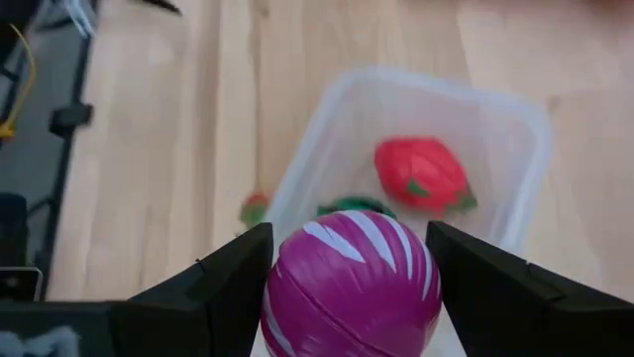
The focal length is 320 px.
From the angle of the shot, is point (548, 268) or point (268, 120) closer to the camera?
point (548, 268)

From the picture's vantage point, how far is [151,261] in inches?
11.51

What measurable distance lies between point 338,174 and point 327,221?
184 millimetres

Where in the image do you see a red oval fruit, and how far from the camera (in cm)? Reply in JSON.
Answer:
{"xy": [420, 171], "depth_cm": 20.2}

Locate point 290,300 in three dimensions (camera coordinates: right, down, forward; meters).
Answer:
(-0.007, 0.029, 0.077)

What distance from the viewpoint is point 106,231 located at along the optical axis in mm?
315

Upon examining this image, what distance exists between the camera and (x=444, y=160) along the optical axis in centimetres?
20.2

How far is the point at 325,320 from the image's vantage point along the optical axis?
0.240 feet

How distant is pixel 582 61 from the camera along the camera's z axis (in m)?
0.242

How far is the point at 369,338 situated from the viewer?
73 mm

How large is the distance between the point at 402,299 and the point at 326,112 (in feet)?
0.454

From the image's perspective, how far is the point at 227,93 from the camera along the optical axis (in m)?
0.324

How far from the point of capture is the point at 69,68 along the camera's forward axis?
40.0cm

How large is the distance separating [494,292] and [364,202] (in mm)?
136

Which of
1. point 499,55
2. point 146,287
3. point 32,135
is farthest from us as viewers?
point 32,135

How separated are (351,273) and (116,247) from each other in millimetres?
310

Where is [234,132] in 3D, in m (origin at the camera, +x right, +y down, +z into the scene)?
(-0.081, -0.046, 0.308)

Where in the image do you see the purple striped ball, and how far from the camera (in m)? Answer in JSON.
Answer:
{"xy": [352, 288], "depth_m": 0.075}

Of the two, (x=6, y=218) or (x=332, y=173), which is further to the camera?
(x=6, y=218)
